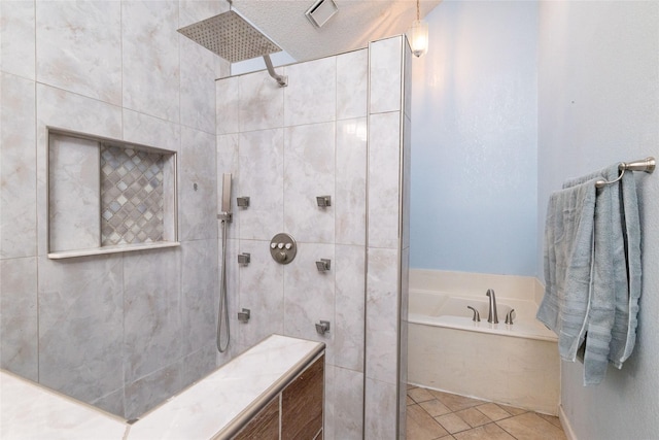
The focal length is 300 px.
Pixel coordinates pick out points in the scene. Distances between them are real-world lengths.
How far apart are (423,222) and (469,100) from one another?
122 cm

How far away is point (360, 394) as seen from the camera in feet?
4.95

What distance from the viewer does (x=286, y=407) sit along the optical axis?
0.63 metres

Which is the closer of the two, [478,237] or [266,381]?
[266,381]

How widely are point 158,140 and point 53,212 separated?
54cm

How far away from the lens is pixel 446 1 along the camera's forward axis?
288 centimetres

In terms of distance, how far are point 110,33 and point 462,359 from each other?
2.74 m

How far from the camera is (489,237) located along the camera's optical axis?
278 cm

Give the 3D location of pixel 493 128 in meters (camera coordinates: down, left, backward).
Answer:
(-0.85, -1.52, -2.75)

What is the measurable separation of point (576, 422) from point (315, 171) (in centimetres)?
192

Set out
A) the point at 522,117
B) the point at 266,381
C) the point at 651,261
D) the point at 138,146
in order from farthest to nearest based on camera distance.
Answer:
1. the point at 522,117
2. the point at 138,146
3. the point at 651,261
4. the point at 266,381

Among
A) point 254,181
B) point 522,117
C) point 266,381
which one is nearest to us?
point 266,381

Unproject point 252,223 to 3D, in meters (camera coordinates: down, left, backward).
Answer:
(0.02, 0.45, -1.76)

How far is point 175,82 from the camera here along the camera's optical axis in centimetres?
157

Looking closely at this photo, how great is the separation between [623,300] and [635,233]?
0.22m

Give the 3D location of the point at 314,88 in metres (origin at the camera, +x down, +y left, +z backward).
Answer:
(-0.70, 0.08, -1.58)

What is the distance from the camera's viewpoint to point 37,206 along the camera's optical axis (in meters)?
1.10

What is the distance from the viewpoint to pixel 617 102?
3.62 ft

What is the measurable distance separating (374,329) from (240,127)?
4.44 feet

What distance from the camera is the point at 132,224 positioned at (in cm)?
150

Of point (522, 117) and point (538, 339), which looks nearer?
point (538, 339)

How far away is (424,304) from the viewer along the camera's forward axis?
2854mm

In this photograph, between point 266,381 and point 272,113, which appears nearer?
point 266,381
